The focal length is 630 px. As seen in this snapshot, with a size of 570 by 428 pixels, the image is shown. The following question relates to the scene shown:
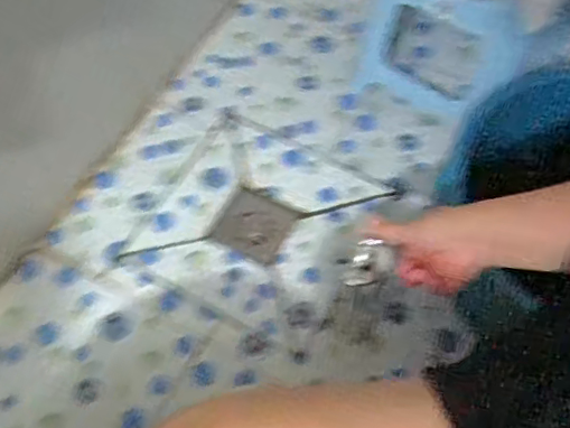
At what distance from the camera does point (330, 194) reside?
0.966 metres

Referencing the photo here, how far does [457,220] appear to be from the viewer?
548 mm

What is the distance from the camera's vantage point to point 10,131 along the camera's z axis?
868mm

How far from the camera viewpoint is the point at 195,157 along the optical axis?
969 millimetres

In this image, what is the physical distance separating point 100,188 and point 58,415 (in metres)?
0.343

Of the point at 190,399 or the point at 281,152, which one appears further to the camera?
the point at 281,152

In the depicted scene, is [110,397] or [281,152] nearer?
[110,397]

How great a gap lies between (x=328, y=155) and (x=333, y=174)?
0.118 feet

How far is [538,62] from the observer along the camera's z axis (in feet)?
3.574

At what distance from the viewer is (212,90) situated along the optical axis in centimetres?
103.6

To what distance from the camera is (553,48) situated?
1.080 meters

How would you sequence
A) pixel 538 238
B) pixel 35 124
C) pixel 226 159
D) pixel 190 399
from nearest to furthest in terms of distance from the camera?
pixel 538 238 < pixel 190 399 < pixel 35 124 < pixel 226 159

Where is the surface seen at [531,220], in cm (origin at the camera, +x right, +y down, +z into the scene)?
(18.9, 0.5, 49.5)

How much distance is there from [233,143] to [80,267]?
30.1cm

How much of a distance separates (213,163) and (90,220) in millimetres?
205

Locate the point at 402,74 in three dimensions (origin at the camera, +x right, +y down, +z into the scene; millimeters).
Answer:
(180, -215, 988)

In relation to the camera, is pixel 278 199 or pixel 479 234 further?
pixel 278 199

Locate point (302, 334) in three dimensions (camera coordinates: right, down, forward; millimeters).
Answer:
(23, 162, 843)

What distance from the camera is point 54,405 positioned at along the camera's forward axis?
78.3 centimetres

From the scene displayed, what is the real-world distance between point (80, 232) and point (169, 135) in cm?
22.0

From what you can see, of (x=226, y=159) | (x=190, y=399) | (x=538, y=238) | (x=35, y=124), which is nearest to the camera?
(x=538, y=238)

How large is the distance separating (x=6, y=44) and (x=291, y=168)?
17.41 inches

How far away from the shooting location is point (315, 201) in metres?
0.961
